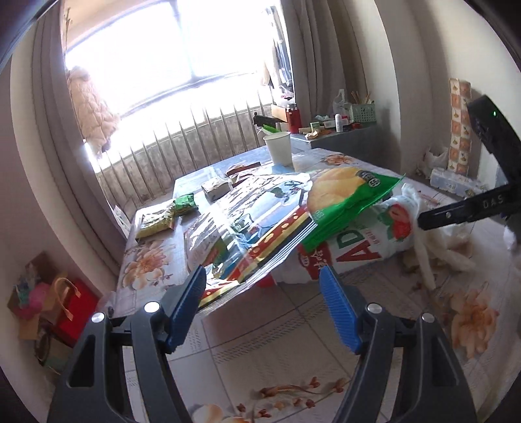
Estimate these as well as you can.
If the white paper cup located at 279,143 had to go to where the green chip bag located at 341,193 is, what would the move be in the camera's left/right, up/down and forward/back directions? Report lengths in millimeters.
23 mm to the right, 172 mm down and 318 mm back

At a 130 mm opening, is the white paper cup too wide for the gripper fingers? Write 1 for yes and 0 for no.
0

